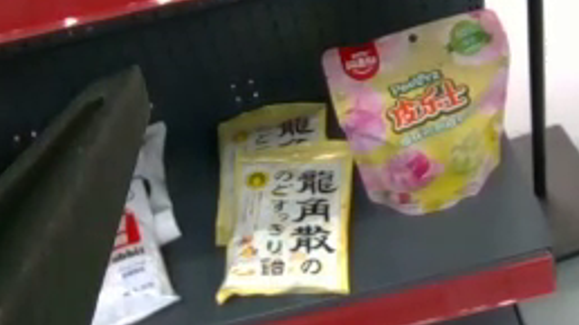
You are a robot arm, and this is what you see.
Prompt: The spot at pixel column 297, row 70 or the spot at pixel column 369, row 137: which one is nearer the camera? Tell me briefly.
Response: Looks like the spot at pixel column 369, row 137.

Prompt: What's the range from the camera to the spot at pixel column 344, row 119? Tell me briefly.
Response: Approximately 0.694 metres.

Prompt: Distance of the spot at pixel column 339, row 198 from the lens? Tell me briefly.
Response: Somewhere near 0.788 metres.

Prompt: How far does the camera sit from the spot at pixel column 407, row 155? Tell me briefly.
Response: About 0.719 metres from the camera.

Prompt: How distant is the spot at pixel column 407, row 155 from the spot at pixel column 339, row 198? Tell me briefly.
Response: I get 0.103 metres.

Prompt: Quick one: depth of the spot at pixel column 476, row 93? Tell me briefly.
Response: It's about 0.687 metres away.

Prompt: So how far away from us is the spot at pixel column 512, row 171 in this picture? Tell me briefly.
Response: 0.782 metres.

